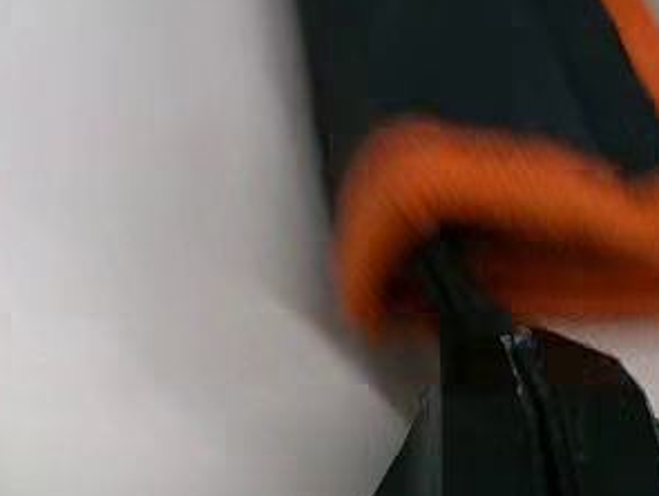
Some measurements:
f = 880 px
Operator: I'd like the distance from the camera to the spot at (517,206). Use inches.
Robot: 4.2 inches.
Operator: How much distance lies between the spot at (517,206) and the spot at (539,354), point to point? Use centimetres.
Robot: About 3.0 centimetres, straight-line.
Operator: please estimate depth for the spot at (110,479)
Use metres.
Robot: Maybe 0.114 metres.
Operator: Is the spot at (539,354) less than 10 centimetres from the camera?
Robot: Yes
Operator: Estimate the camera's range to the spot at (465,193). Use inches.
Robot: About 4.2 inches from the camera.
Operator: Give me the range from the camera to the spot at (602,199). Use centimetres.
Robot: Depth: 11.2 centimetres.
